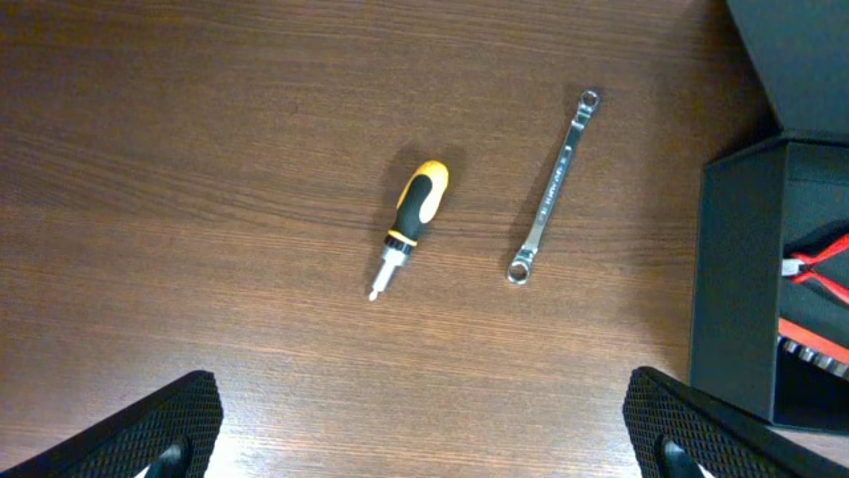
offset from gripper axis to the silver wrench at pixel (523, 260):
0.078 metres right / 0.094 metres down
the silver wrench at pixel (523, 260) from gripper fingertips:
0.260 metres
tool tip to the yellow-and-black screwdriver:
0.239 metres
